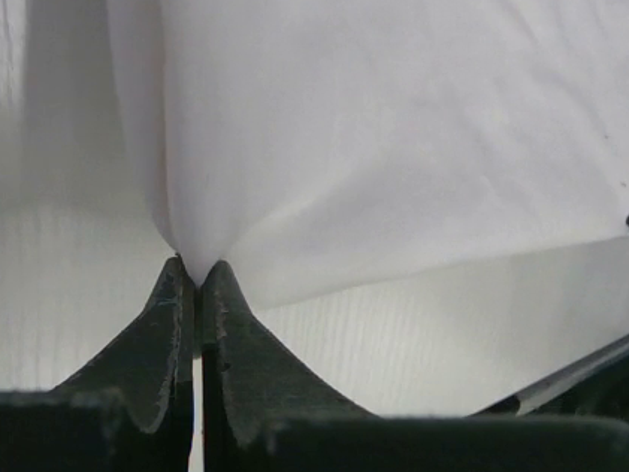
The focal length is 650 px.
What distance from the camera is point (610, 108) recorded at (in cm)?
25.1

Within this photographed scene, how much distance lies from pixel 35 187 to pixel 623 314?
40.4cm

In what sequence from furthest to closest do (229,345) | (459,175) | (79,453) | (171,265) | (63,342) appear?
(459,175) → (63,342) → (171,265) → (229,345) → (79,453)

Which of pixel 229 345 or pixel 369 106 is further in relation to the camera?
pixel 369 106

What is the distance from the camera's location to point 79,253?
16.8 cm

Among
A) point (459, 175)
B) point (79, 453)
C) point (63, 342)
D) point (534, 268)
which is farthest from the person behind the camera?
point (534, 268)

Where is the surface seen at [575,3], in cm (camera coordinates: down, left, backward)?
(-7.9, -8.7, -23.1)

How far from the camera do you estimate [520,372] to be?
1.268 ft

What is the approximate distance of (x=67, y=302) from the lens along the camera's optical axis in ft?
0.564

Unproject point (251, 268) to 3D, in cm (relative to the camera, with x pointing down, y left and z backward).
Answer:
(0.8, 1.6, -16.0)

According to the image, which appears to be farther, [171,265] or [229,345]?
[171,265]

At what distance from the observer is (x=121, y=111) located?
0.477 ft

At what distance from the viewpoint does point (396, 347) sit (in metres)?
0.290

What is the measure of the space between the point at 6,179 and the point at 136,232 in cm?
4.2

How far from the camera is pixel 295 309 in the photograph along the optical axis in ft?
0.773

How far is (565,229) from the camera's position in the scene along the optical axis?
0.247 meters

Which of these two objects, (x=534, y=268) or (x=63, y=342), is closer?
(x=63, y=342)

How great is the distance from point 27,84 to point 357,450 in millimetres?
133

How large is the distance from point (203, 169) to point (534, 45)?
133 mm

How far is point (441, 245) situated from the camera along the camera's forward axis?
20.8 centimetres

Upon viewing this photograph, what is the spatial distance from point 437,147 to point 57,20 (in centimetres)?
11.6

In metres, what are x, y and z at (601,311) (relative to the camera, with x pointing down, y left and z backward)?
(0.044, -0.169, -0.424)

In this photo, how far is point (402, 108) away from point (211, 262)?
0.081 metres
